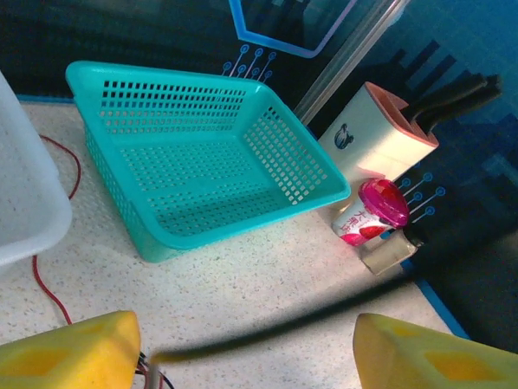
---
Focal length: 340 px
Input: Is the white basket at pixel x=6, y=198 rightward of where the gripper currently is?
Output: no
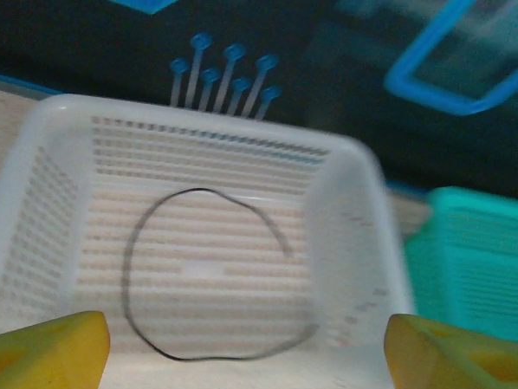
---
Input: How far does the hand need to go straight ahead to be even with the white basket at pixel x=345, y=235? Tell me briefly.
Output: Looks like 256 millimeters.
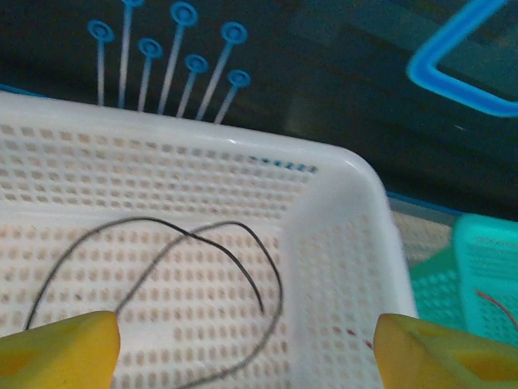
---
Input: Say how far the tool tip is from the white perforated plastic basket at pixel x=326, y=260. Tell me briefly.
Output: 208 millimeters from the fingertips.
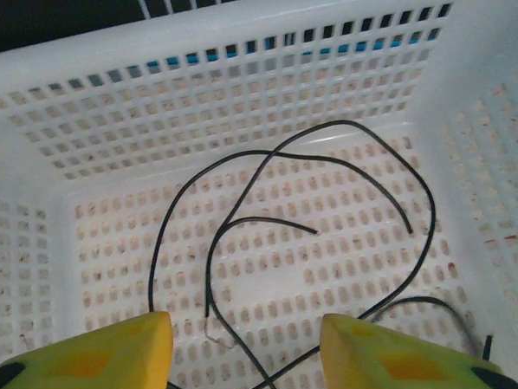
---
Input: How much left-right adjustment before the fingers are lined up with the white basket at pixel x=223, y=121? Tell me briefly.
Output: Looks like 15 millimeters to the left.
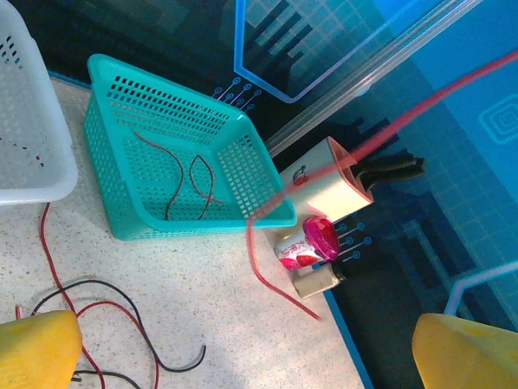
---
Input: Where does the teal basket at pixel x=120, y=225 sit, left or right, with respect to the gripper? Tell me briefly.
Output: Looks like left.
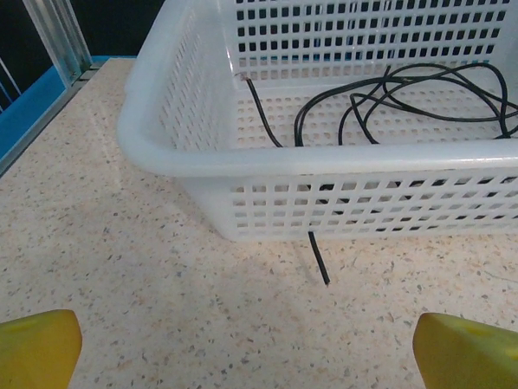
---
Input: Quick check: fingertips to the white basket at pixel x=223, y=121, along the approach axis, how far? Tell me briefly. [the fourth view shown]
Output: Roughly 157 millimeters.
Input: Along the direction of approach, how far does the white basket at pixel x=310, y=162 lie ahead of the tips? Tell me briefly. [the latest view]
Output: Something like 54 millimeters.
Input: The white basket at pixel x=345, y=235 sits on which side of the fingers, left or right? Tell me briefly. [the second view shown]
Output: Right.
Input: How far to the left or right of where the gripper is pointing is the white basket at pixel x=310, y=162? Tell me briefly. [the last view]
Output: Something like 24 millimeters to the right.
